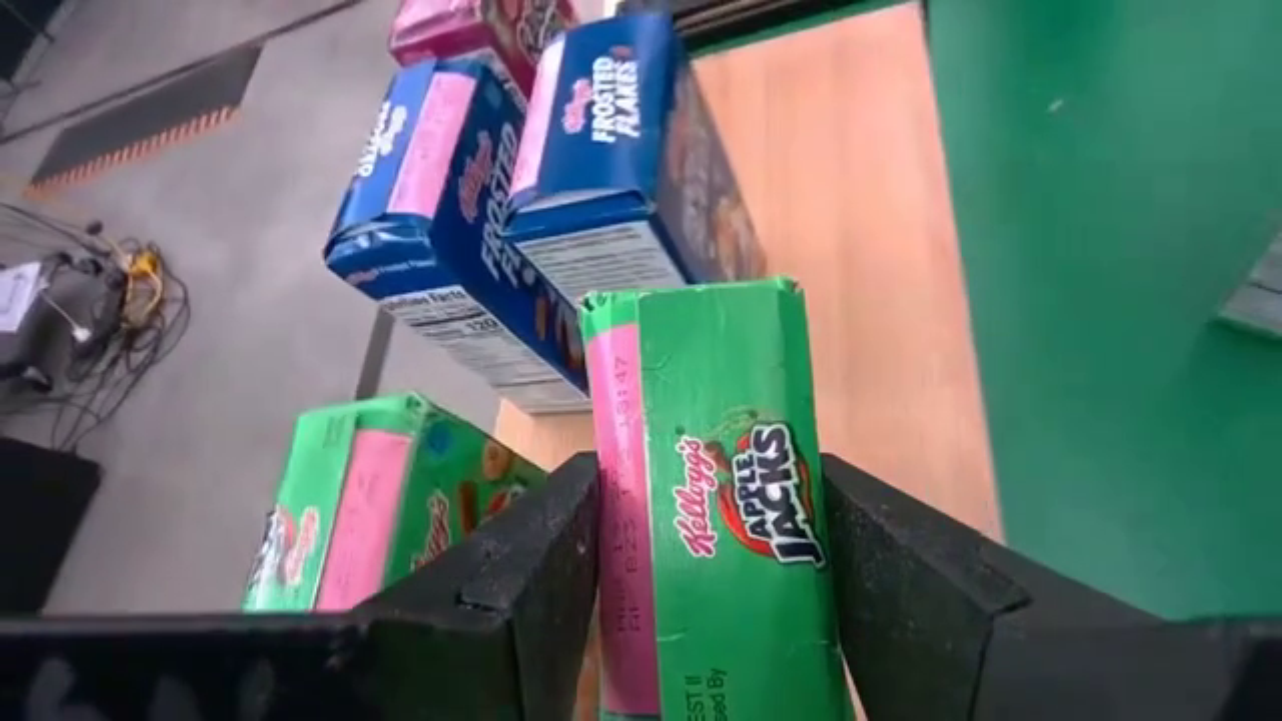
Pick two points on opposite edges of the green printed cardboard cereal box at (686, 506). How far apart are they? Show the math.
Actual size ≈ 3.1 cm
Endpoints: (604, 511), (822, 499)
Apparent size = √((822 − 604)² + (511 − 499)²) = 218 px
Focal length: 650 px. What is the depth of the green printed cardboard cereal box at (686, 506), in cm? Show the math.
Depth = focal length × actual size ÷ apparent size = 650 × 3.1 ÷ 218 = 9.2 cm
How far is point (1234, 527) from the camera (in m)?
0.294
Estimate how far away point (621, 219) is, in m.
0.154
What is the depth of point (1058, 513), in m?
0.323
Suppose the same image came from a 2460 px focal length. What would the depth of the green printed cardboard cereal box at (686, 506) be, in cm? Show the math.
Depth = focal length × actual size ÷ apparent size = 2460 × 3.1 ÷ 218 = 35.0 cm
